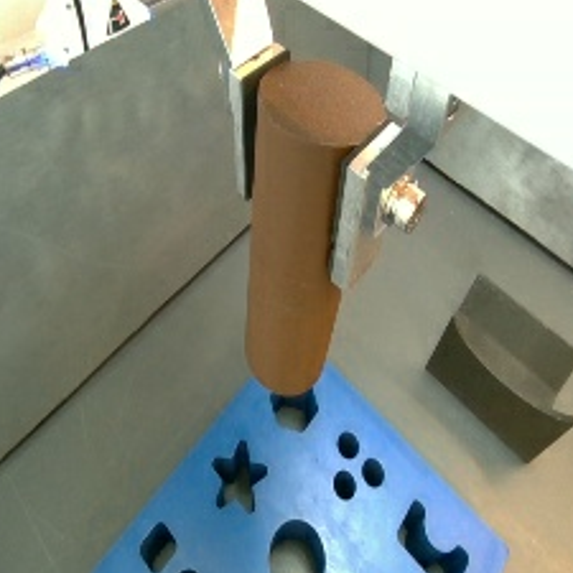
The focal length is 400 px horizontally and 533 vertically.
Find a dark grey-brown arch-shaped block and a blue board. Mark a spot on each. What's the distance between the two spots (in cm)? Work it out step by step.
Dark grey-brown arch-shaped block: pixel (469, 352), depth: about 38.5 cm
Blue board: pixel (385, 536), depth: about 31.1 cm
Gap across the image: about 14.3 cm
Depth gap = 38.5 - 31.1 = 7.4 cm
Total distance = sqrt(gap across the image^2 + depth gap^2) = sqrt(14.3^2 + 7.4^2) = 16.1 cm
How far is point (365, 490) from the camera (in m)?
0.33
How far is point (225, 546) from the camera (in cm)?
30.2
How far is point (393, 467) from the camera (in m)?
0.34
